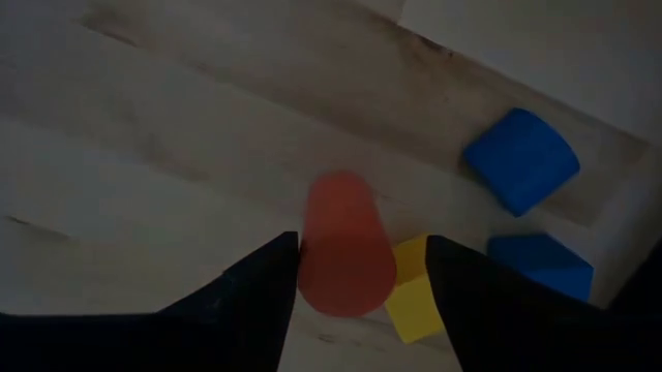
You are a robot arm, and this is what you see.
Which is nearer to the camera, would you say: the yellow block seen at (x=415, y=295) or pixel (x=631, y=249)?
the yellow block seen at (x=415, y=295)
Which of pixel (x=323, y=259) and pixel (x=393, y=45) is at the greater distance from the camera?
pixel (x=393, y=45)
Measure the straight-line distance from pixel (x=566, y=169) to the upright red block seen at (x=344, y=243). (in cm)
about 10.1 cm
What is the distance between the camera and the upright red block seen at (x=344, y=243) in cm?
about 10.4 cm
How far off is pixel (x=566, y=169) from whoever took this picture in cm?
about 13.7 cm
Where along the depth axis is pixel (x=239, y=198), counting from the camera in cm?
about 15.8 cm
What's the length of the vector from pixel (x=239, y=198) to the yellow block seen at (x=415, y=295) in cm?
about 9.0 cm
